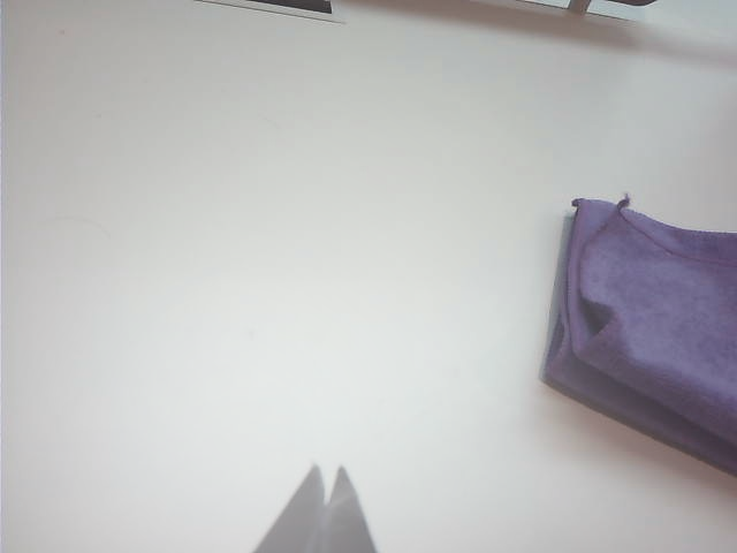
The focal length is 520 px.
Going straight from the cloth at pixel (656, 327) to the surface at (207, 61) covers 34 cm.
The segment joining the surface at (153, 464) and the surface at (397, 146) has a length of 25 cm.
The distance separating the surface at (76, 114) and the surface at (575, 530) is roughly 33 cm.
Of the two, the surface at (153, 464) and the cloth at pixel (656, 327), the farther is the cloth at pixel (656, 327).
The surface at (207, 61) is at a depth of 38 cm.
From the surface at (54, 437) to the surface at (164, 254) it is 9 cm.
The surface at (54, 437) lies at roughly 18 cm from the camera.
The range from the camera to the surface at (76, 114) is 31 cm.
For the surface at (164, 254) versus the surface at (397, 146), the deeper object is the surface at (397, 146).
